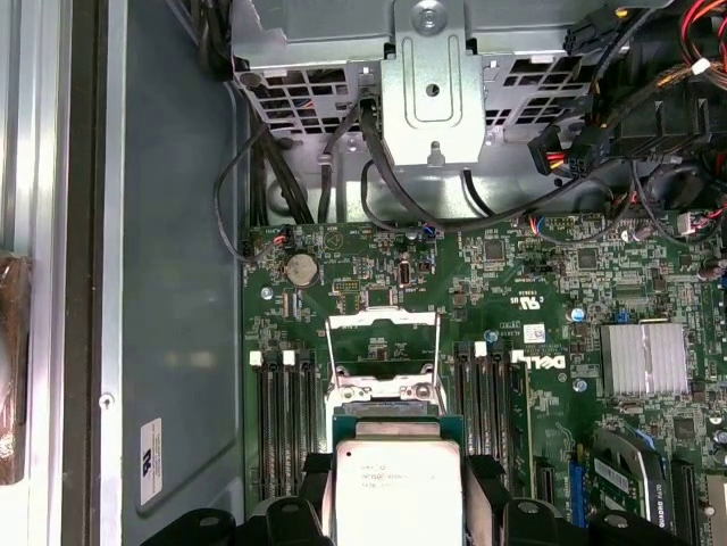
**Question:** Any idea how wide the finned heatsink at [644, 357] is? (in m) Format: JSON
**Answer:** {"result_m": 0.047}

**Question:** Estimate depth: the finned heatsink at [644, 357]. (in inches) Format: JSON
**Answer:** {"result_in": 10.5}

